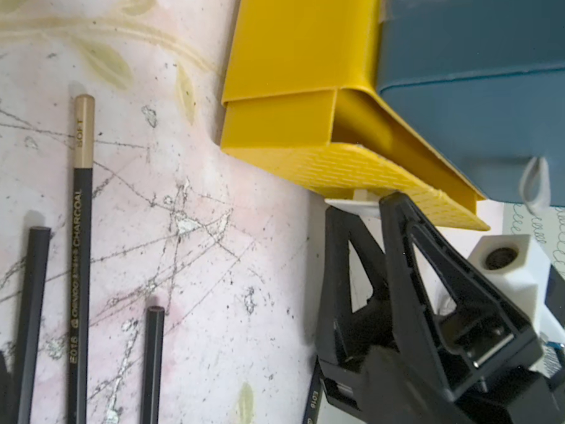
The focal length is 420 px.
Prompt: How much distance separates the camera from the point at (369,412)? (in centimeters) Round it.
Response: 11 cm

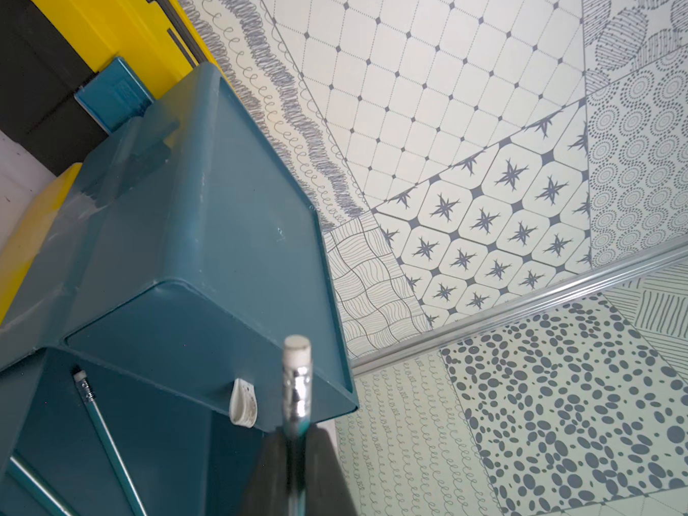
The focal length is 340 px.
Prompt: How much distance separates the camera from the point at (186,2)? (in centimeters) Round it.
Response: 39 cm

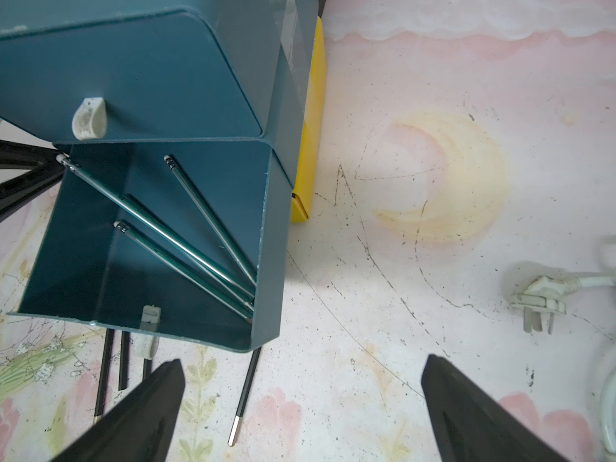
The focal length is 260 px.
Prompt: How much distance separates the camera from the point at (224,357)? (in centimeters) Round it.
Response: 28 cm

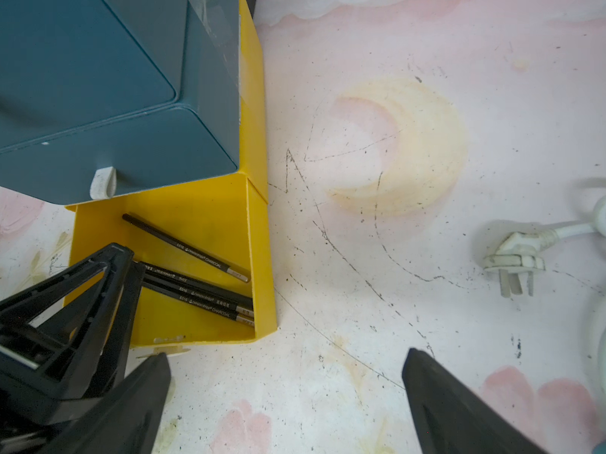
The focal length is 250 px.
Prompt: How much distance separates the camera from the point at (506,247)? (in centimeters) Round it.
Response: 20 cm

